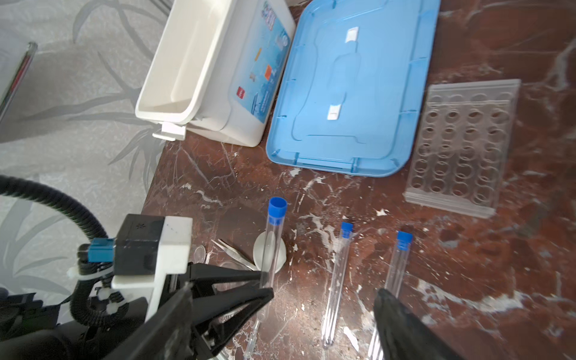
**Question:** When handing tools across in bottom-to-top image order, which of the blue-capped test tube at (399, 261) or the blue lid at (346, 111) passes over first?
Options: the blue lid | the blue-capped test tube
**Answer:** the blue-capped test tube

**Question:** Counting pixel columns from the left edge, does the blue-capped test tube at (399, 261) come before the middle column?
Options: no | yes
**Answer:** no

